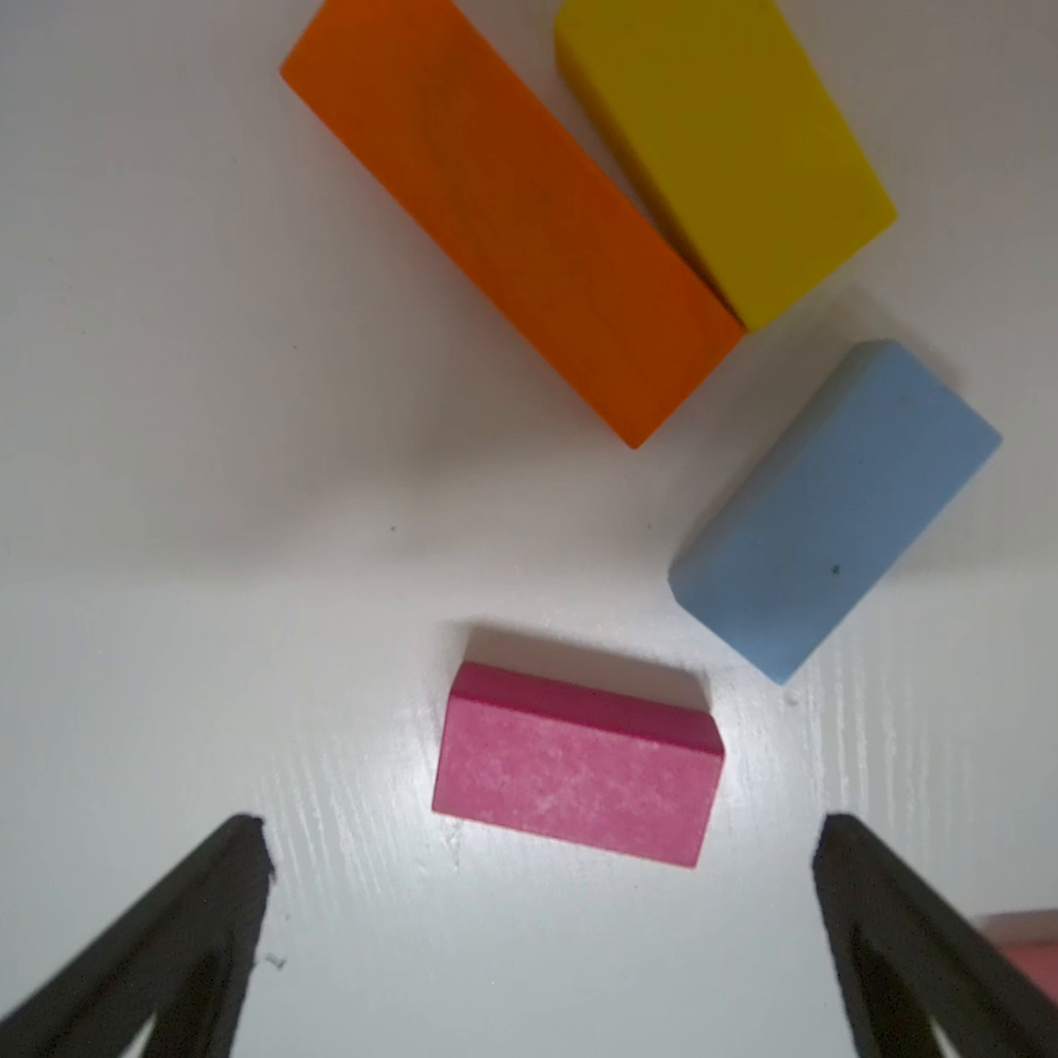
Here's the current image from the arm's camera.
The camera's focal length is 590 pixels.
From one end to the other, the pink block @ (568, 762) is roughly 6.0 cm.
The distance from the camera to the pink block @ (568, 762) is 12.9 cm.
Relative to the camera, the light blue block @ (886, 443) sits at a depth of 11.7 cm.
